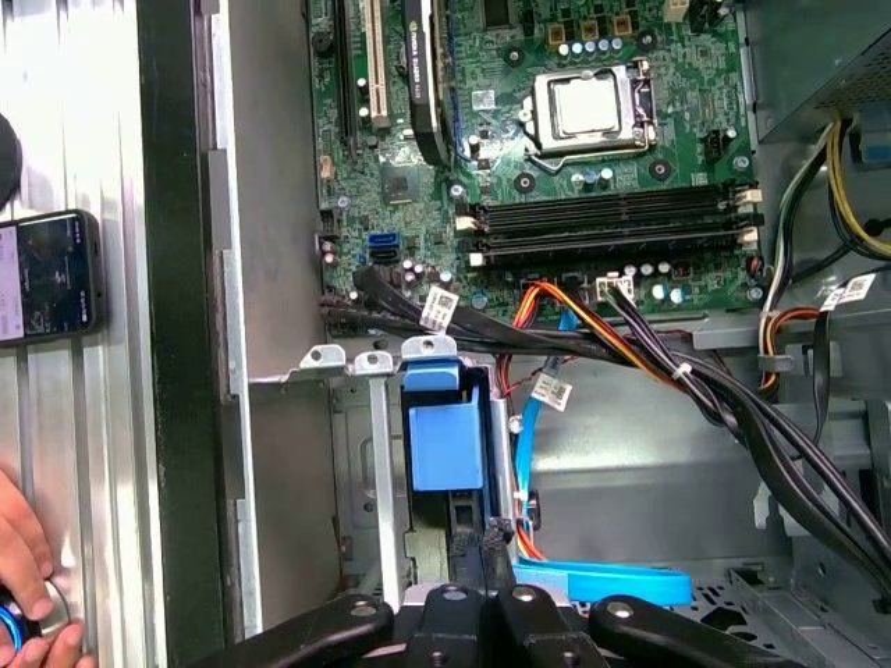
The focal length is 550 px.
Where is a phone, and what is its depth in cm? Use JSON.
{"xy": [49, 279], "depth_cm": 34.6}
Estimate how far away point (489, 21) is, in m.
0.320
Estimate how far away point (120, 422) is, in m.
0.352
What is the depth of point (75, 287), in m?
0.343
